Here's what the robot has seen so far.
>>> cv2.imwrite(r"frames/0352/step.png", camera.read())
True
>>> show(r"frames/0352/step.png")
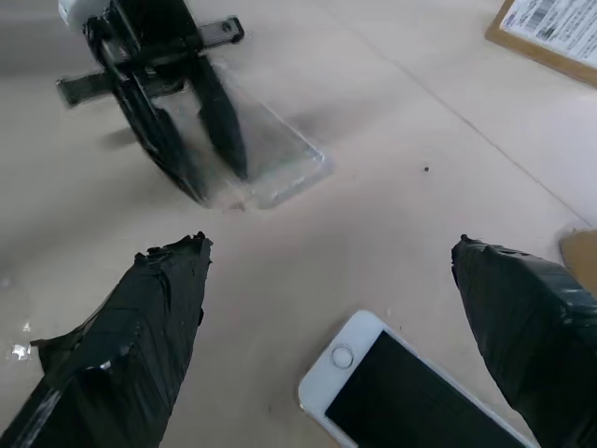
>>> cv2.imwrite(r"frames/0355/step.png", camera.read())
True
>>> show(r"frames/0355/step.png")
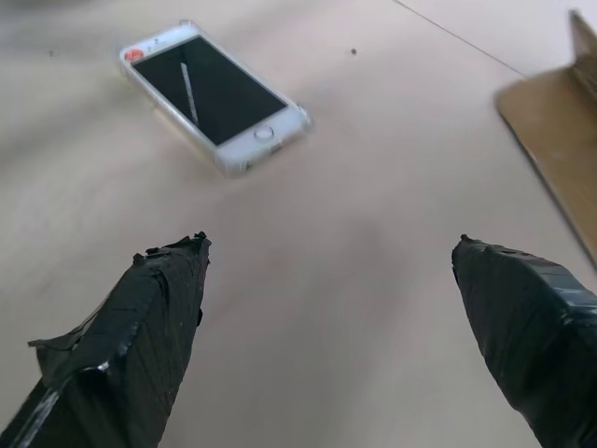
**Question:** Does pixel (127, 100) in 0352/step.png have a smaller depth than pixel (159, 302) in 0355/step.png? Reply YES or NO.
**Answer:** NO

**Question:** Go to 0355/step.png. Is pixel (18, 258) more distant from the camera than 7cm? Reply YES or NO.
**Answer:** YES

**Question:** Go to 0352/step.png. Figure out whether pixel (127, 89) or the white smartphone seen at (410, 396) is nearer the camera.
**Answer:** white smartphone seen at (410, 396)

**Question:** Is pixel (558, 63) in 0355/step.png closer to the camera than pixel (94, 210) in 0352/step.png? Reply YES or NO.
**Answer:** NO

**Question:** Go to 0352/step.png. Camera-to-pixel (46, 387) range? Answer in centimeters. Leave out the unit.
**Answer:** 5.4

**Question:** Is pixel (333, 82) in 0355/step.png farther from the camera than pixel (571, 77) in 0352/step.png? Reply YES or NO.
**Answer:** NO

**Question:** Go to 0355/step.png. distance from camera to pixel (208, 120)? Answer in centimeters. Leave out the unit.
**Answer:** 19.9

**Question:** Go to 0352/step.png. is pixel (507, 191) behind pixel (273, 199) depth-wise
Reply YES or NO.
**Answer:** YES

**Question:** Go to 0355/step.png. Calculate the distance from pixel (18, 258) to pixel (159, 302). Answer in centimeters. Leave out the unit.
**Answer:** 13.1

